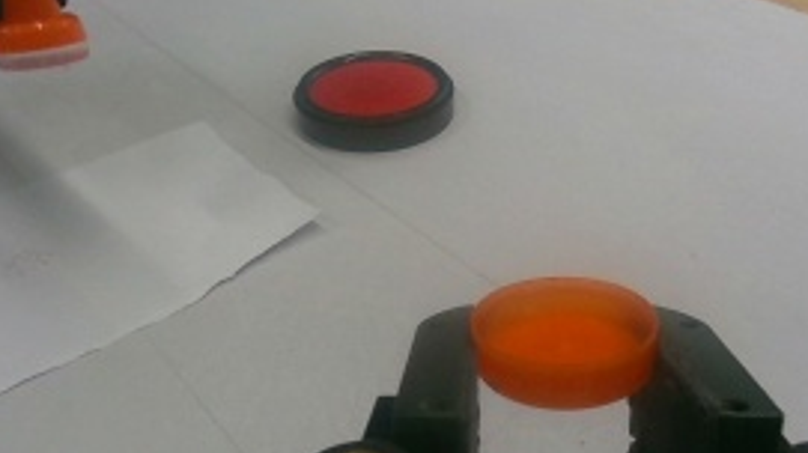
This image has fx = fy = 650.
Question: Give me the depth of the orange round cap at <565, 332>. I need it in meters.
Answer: 0.100 meters

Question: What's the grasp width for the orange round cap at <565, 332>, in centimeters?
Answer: 2.6 centimeters

